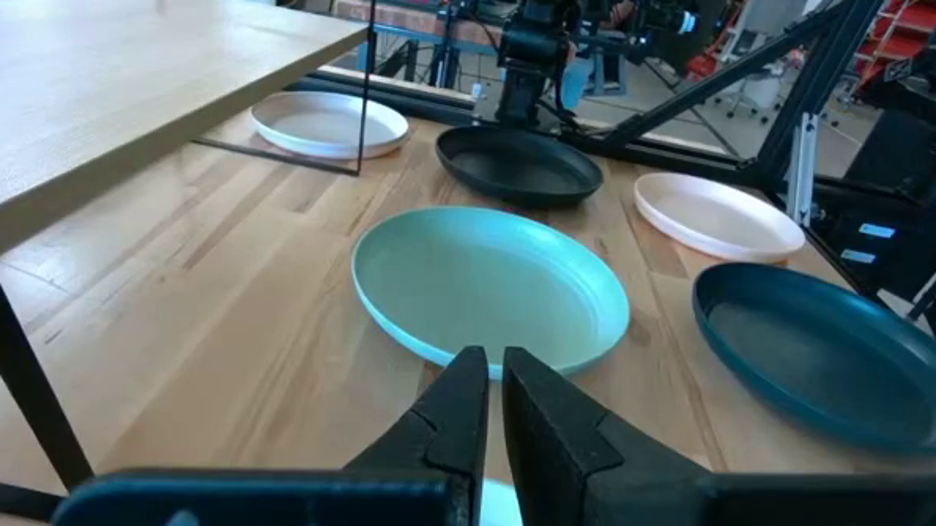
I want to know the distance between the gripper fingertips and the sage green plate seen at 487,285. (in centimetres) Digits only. 28
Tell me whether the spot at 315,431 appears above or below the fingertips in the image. below
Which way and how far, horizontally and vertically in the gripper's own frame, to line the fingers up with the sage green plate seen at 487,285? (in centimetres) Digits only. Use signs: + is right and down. (2, 8)
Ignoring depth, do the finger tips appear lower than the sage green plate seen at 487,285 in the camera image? yes
